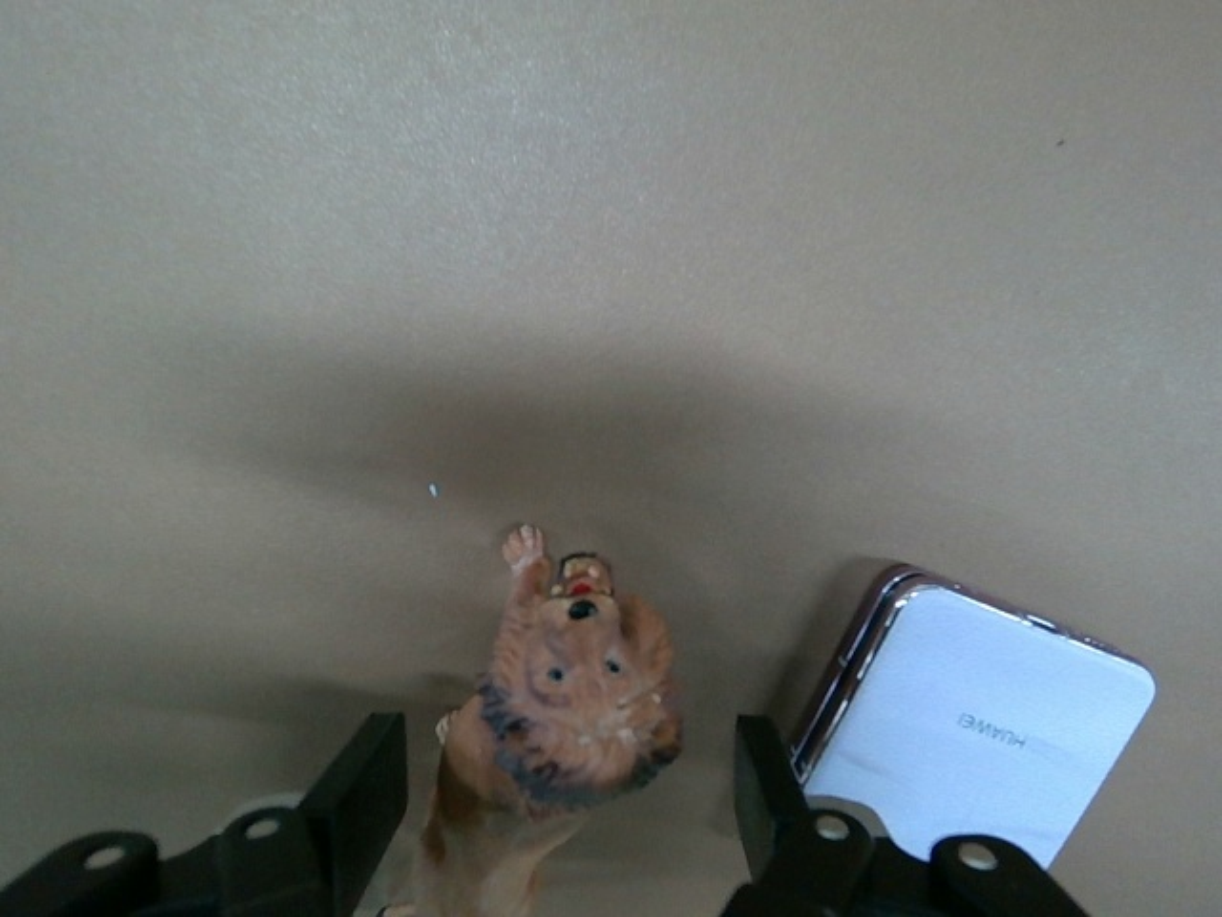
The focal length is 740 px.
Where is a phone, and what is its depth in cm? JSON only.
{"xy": [965, 715], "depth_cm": 18.3}
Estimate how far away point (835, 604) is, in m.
0.19
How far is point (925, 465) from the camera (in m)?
0.18
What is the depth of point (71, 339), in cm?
15.3
